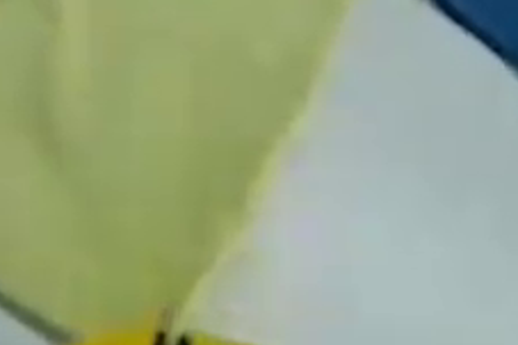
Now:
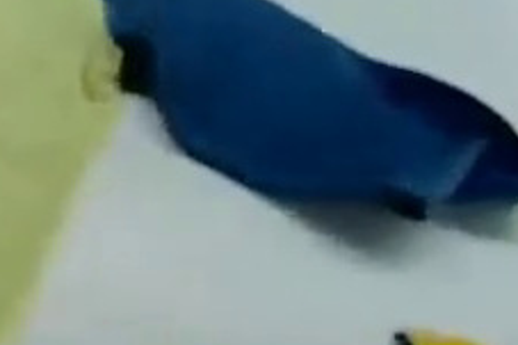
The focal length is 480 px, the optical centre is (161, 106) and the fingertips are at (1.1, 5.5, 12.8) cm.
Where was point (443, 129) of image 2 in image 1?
out of view
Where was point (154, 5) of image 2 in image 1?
out of view
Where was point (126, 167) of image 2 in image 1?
[385, 9]
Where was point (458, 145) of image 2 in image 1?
out of view
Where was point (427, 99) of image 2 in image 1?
out of view
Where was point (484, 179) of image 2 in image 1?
out of view
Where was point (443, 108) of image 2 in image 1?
out of view
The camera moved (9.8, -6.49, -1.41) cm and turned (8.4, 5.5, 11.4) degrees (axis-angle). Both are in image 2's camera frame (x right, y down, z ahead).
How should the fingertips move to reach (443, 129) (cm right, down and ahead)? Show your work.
In image 1: out of view, so can't triangulate
Depth ~ 22.4 cm
Right of the camera ~ 15.0 cm
Down from the camera ~ 1.2 cm
Offset = (right, down, depth) - fingertips = (15.0, 1.2, 22.4) - (1.1, 5.5, 12.8) = (13.9, -4.3, 9.6) cm
Between the fingers? no
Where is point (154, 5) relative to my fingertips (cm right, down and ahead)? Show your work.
In image 1: out of view, so can't triangulate
Depth ~ 32.4 cm
Right of the camera = (x - centre x) * depth / focal length = (154 - 161) * 32.4 / 480 = -0.5 cm
Down from the camera = (y - centre y) * depth / focal length = (5 - 106) * 32.4 / 480 = -6.8 cm
Offset = (right, down, depth) - fingertips = (-0.5, -6.8, 32.4) - (1.1, 5.5, 12.8) = (-1.6, -12.3, 19.6) cm
Between the fingers? no
